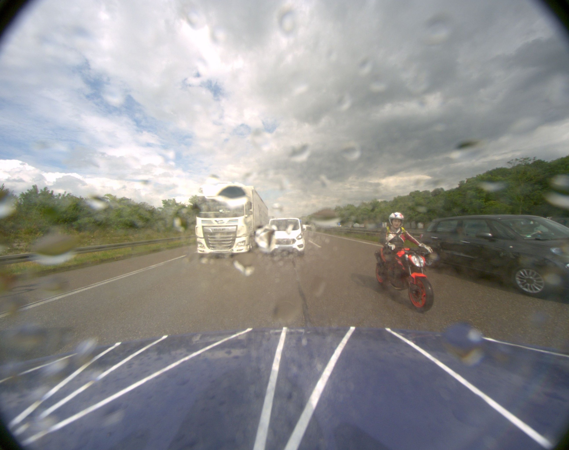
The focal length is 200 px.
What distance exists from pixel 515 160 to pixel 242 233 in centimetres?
4844

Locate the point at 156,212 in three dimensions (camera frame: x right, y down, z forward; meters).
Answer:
(-18.39, -2.04, 28.51)

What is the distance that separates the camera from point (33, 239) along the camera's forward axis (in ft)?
44.4

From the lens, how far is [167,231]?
2860 centimetres

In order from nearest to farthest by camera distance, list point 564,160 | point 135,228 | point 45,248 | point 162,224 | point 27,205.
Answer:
point 45,248 → point 27,205 → point 135,228 → point 162,224 → point 564,160

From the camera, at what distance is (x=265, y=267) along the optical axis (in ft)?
26.3

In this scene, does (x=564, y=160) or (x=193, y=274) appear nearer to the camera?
(x=193, y=274)

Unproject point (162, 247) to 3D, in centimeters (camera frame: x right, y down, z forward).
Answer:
(-988, 167, 1610)

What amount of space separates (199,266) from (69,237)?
15127mm

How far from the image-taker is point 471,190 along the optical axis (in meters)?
39.2

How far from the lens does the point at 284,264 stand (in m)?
8.75

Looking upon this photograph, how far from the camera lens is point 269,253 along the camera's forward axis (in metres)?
9.53

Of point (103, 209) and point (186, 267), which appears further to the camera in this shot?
point (103, 209)

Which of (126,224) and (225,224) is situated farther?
(126,224)

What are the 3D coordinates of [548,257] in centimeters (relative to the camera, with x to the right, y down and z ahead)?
(469, 55, 356)

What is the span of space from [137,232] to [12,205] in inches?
388

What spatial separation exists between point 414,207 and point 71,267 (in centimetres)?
6713

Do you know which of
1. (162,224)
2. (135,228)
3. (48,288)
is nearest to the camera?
(48,288)

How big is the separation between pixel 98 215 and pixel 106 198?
6.03 m

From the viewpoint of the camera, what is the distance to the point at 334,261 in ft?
29.3

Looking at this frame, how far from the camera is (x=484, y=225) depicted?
4863 mm

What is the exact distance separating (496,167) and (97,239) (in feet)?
366

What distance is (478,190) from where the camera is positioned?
125 feet
